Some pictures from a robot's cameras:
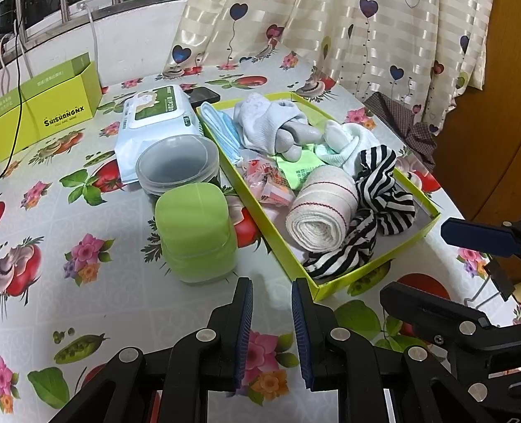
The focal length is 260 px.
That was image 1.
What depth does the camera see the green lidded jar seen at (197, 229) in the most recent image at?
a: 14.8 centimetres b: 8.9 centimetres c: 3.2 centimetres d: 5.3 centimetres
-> a
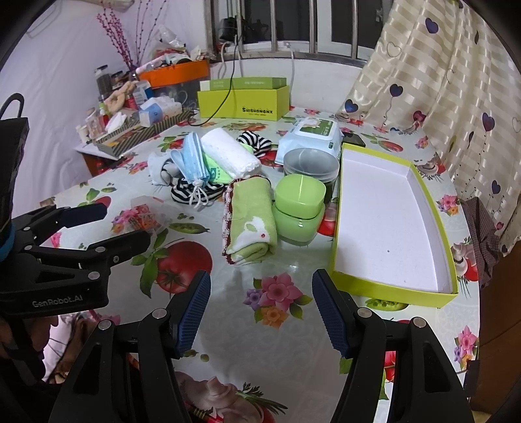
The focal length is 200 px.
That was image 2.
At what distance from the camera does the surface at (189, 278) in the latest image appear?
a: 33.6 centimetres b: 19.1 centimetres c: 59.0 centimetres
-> b
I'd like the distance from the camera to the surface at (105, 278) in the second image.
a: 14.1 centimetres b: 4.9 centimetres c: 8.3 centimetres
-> c
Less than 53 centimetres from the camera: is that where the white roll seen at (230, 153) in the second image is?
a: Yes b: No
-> a
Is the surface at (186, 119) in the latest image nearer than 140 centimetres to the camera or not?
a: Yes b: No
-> a
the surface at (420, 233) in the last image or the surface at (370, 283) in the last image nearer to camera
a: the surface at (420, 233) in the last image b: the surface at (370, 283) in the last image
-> b
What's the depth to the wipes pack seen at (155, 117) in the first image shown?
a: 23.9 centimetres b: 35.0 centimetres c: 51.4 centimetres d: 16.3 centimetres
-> a
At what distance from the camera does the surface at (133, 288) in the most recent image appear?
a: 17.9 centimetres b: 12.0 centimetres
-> a
